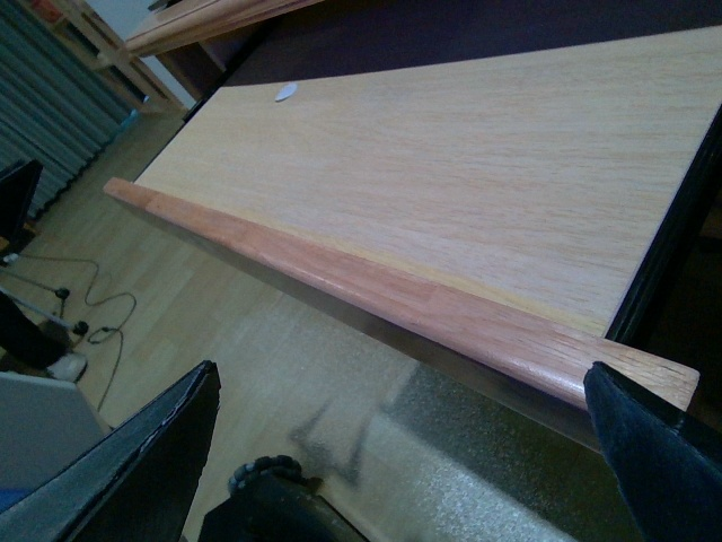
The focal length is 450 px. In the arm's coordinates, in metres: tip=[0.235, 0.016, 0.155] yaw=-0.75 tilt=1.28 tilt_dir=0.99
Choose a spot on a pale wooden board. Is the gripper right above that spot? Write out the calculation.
Pale wooden board: pixel (474, 146)
Spot straight below the gripper: (475, 462)
Offset right in the picture ≈ 0.025 m
Offset up in the picture ≈ 0.153 m
Picture right, in the arm's axes = (cos(yaw), sin(yaw)) = (cos(-0.75), sin(-0.75)) = (0.732, -0.682)
Picture up, in the arm's axes = (-sin(yaw), cos(yaw)) = (0.682, 0.732)
Move = offset right · picture right + offset up · picture up = 0.025 · (0.732, -0.682) + 0.153 · (0.682, 0.732) = (0.123, 0.095) m
Goal = tip + move = (0.235, 0.016) + (0.123, 0.095) = (0.358, 0.111) m
Length of the move = √(0.123² + 0.095²) = 0.155 m
Lined up (within 0.02 m)? 0.155 ≥ 0.02, so no
